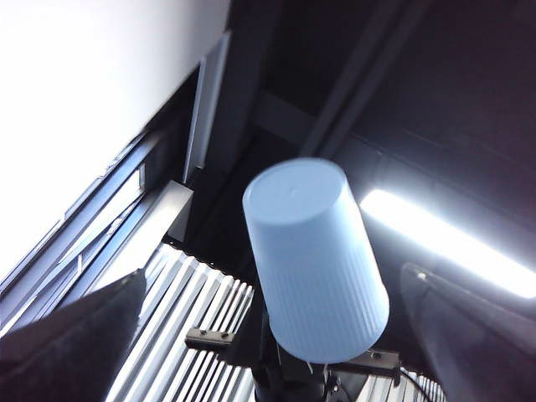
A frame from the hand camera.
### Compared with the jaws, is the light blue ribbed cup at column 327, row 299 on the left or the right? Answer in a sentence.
Relative to my fingers, the light blue ribbed cup at column 327, row 299 is on my right.

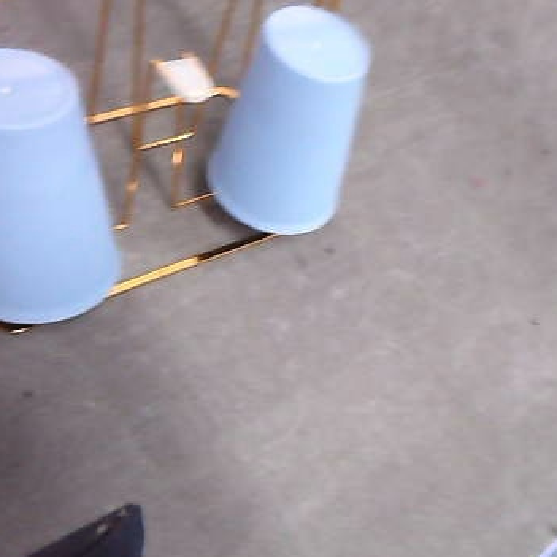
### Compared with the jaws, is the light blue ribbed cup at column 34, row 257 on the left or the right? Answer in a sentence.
Relative to my fingers, the light blue ribbed cup at column 34, row 257 is on my left.

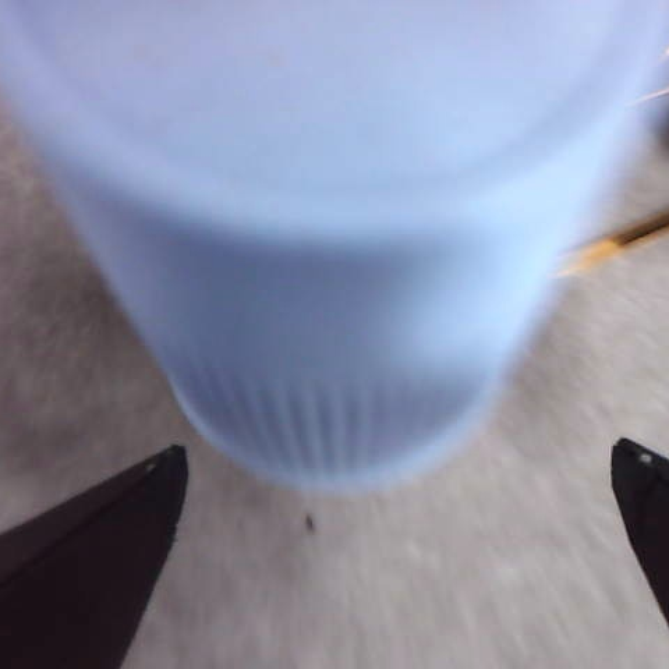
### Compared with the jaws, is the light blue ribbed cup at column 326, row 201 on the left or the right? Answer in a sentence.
Relative to my fingers, the light blue ribbed cup at column 326, row 201 is on my left.

